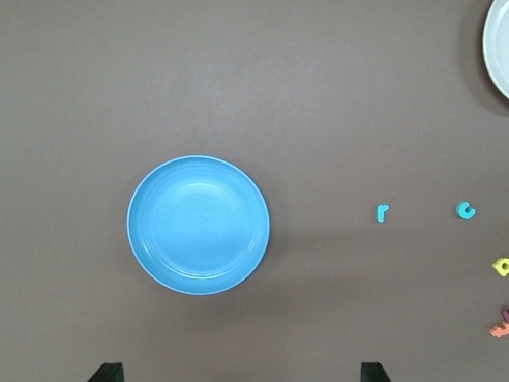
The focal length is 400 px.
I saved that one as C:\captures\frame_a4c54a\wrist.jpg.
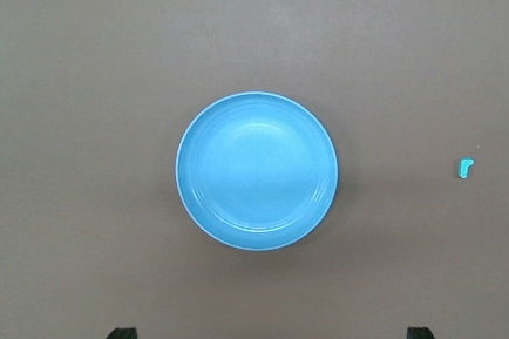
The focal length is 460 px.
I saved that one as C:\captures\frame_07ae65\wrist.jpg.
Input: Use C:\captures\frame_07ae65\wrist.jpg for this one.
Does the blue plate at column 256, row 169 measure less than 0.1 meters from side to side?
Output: no
